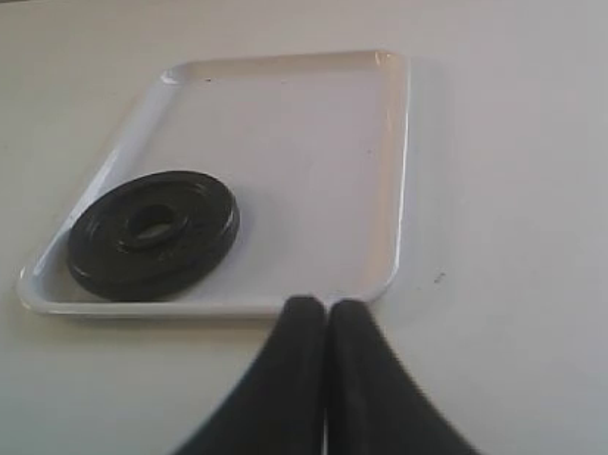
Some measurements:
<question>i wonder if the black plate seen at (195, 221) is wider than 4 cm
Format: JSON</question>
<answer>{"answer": true}</answer>
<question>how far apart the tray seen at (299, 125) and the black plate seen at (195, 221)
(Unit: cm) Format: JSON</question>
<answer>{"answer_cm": 11}</answer>
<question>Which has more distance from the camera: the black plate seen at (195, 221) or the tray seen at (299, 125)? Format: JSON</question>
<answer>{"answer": "tray"}</answer>
